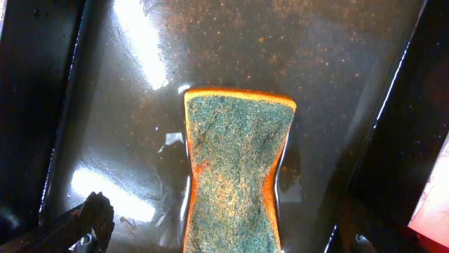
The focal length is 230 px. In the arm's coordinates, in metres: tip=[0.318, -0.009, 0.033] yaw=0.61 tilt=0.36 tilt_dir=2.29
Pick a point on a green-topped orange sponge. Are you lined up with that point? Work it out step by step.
Green-topped orange sponge: at (238, 169)
Where the gripper would land: (225, 189)
Offset right in the picture ≈ 0.007 m
Offset up in the picture ≈ 0.011 m
Picture right, in the arm's axes = (cos(yaw), sin(yaw)) = (cos(0.61), sin(0.61)) = (0.820, 0.573)
Picture up, in the arm's axes = (-sin(yaw), cos(yaw)) = (-0.573, 0.820)
Move = offset right · picture right + offset up · picture up = 0.007 · (0.820, 0.573) + 0.011 · (-0.573, 0.820) = (-0.001, 0.013) m
New position = tip + move = (0.318, -0.009) + (-0.001, 0.013) = (0.317, 0.004) m
Distance to move = √((-0.001)² + 0.013²) = 0.013 m
Lined up (within 0.02 m)? 0.013 < 0.02, so yes
